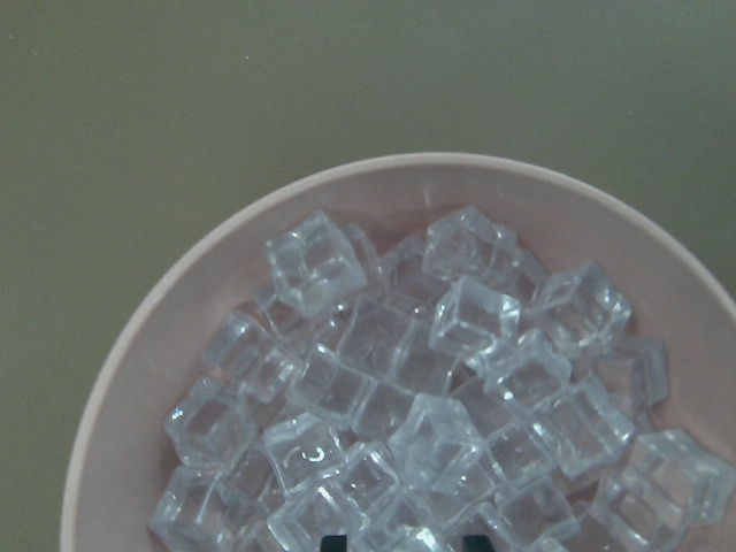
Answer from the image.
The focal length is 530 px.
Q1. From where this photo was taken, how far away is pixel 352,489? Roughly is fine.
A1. Approx. 17cm.

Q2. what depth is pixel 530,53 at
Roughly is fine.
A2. Approx. 26cm.

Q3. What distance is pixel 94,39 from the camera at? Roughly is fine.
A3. Approx. 25cm.

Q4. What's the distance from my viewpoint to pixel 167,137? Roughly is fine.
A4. Approx. 25cm.

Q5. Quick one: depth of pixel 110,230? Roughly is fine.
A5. Approx. 24cm.

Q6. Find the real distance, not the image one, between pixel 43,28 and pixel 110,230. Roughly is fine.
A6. Approx. 11cm.

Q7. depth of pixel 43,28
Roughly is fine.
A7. Approx. 25cm.

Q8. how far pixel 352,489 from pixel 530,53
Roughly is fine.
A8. Approx. 21cm.

